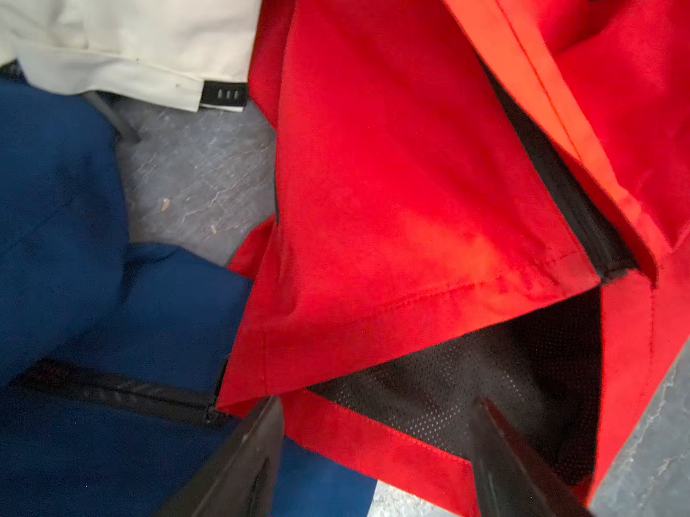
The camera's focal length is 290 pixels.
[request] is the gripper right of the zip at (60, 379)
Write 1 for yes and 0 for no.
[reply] 1
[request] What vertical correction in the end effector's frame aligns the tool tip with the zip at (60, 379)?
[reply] 3.4cm down
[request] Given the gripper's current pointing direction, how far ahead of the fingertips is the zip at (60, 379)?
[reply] approx. 4.2cm
